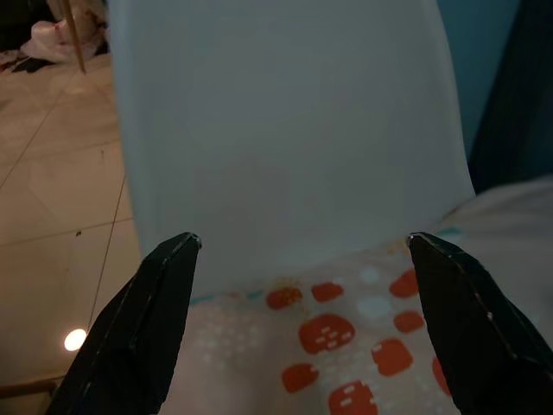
### What's the depth to the spot at pixel (346, 110)?
In this image, the depth of the spot at pixel (346, 110) is roughly 35.8 cm.

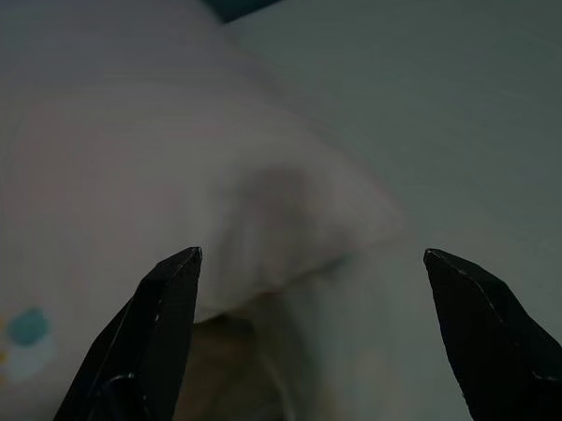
### What's the depth to the spot at pixel (339, 363)?
In this image, the depth of the spot at pixel (339, 363) is roughly 31.9 cm.

